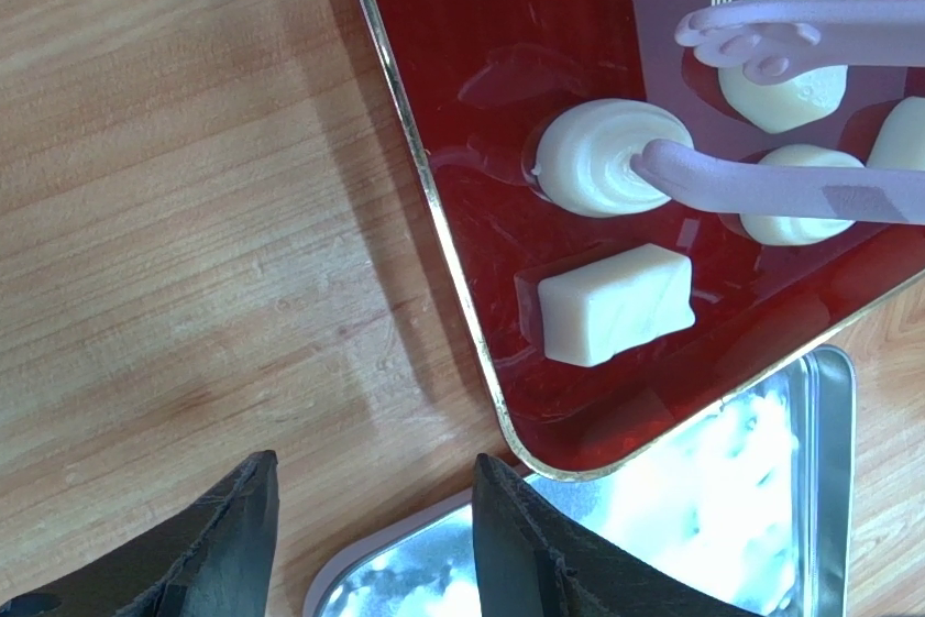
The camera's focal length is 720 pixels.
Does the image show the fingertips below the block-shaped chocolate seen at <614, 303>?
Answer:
Yes
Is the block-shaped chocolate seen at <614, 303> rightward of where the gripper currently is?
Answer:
Yes
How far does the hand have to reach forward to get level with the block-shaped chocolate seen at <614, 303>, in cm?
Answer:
4.1 centimetres
